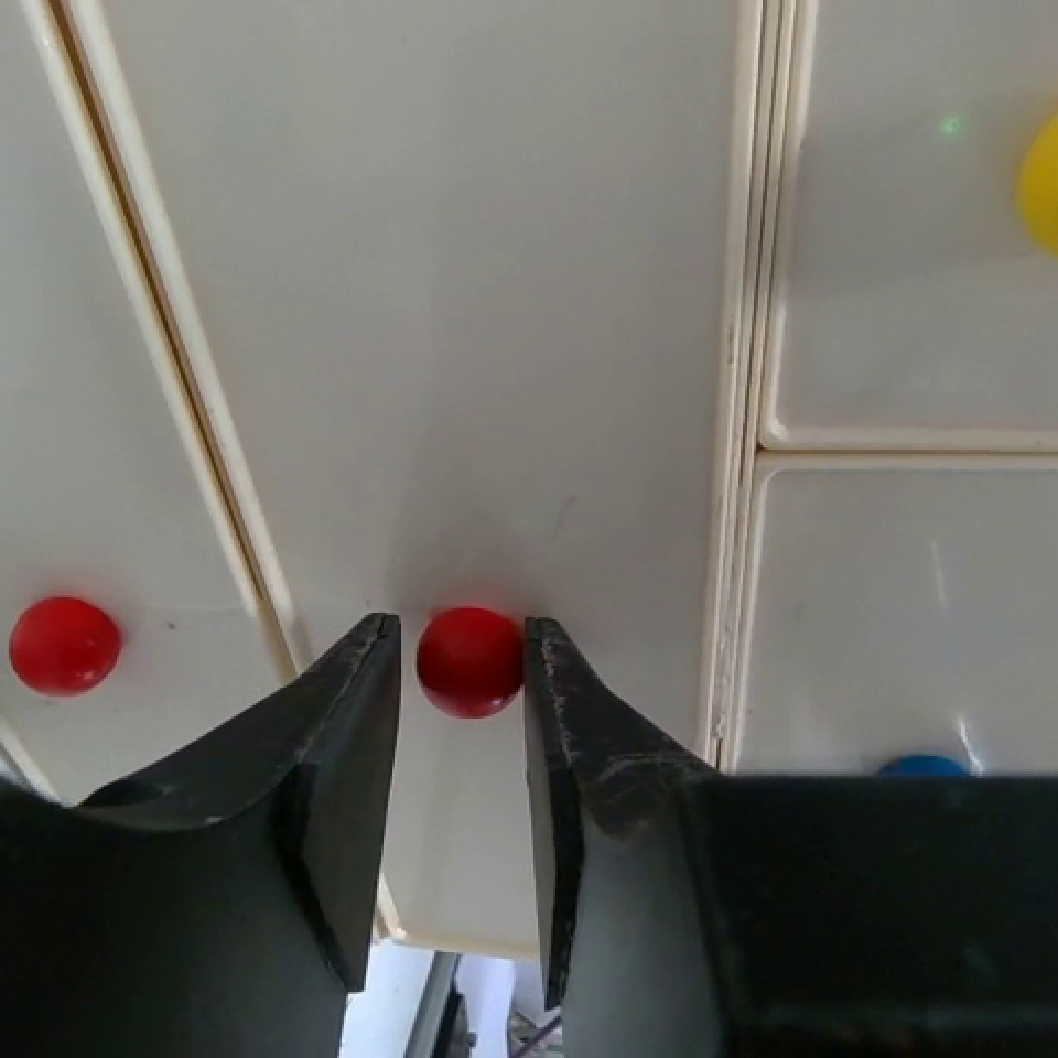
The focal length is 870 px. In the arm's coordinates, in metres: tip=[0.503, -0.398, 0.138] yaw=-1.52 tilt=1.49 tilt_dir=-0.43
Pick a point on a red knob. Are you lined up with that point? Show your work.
Red knob: at (62, 649)
Spot straight below the gripper: (459, 634)
Error right in the image: about -0.003 m
Error up in the image: about -0.002 m
Image right, in the arm's axes = (cos(yaw), sin(yaw)) = (cos(-1.52), sin(-1.52)) = (0.051, -0.999)
Image up, in the arm's axes = (-sin(yaw), cos(yaw)) = (0.999, 0.051)
Move = error right * image right + error up * image up = -0.003 * (0.051, -0.999) + (-0.002) * (0.999, 0.051) = (-0.002, 0.003) m
Target = tip + move = (0.503, -0.398) + (-0.002, 0.003) = (0.501, -0.395) m
Length of the move = sqrt((-0.002)^2 + 0.003^2) = 0.004 m
Lined up (within 0.02 m)? 0.004 < 0.02, so yes
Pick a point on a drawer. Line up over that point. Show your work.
Drawer: at (5, 441)
Spot straight below the gripper: (459, 634)
Error right in the image: about -0.029 m
Error up in the image: about 0.029 m
Image right, in the arm's axes = (cos(yaw), sin(yaw)) = (cos(-1.52), sin(-1.52)) = (0.051, -0.999)
Image up, in the arm's axes = (-sin(yaw), cos(yaw)) = (0.999, 0.051)
Move = error right * image right + error up * image up = -0.029 * (0.051, -0.999) + 0.029 * (0.999, 0.051) = (0.027, 0.030) m
Target = tip + move = (0.503, -0.398) + (0.027, 0.030) = (0.530, -0.368) m
Length of the move = sqrt(0.027^2 + 0.030^2) = 0.040 m
Lined up before moving (within 0.02 m)? 0.040 >= 0.02, so no
